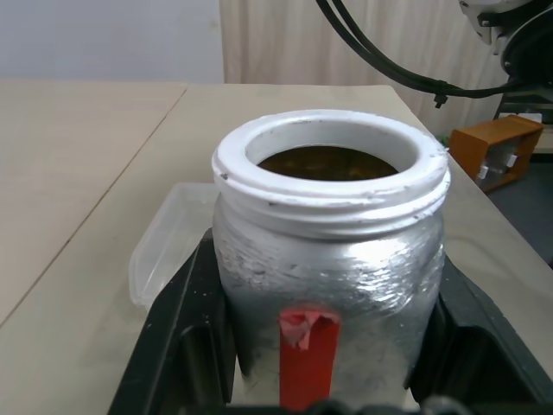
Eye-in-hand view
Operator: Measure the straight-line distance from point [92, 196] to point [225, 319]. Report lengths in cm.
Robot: 32.7
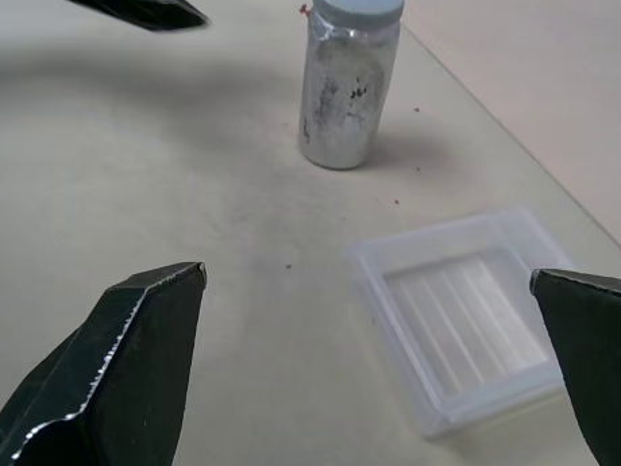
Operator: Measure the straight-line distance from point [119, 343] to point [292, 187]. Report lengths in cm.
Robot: 27.1
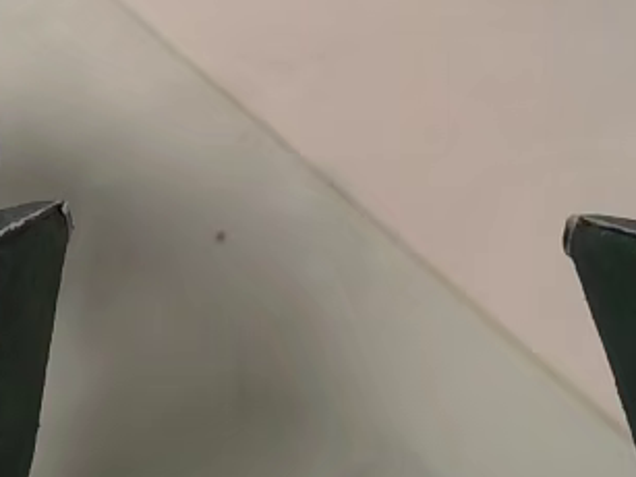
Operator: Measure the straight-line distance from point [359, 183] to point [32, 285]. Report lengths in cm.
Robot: 28.2
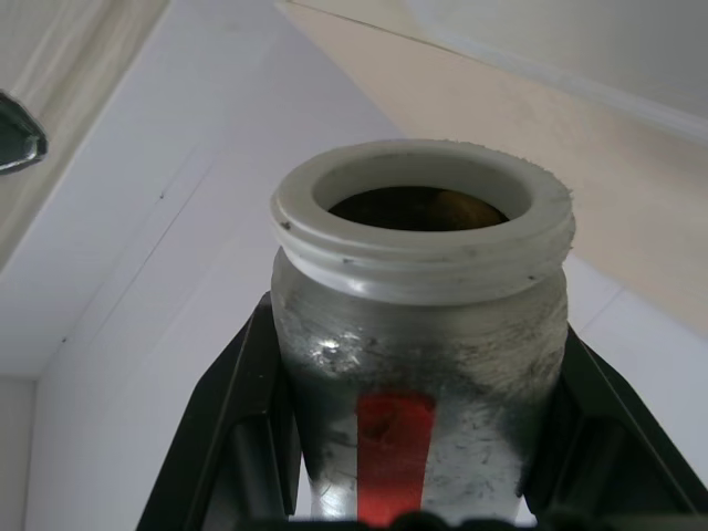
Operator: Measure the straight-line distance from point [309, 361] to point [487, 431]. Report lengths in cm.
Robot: 2.7
